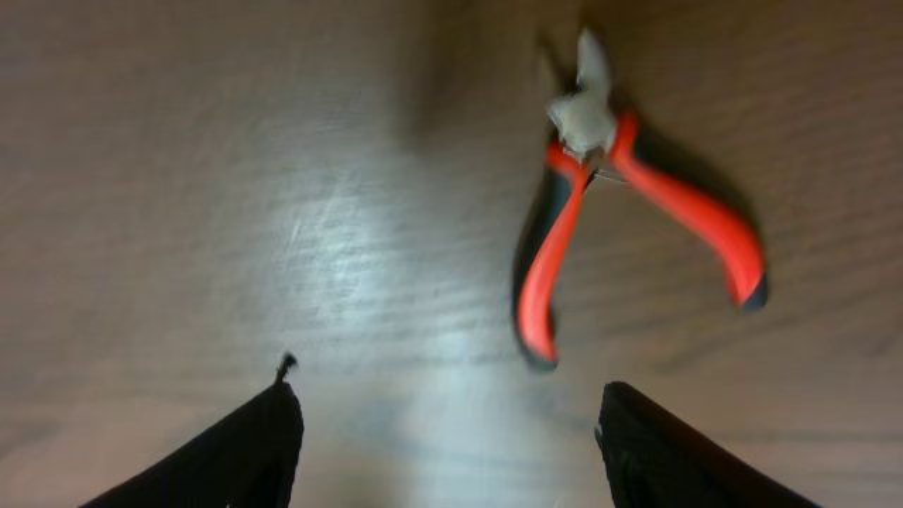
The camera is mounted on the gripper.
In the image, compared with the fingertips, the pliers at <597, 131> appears higher.
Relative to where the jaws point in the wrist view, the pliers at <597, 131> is 49 mm up.
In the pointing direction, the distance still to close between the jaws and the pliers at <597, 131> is 55 mm.
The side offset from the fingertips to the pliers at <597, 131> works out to 40 mm to the right.
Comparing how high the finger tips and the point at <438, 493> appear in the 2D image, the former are higher.
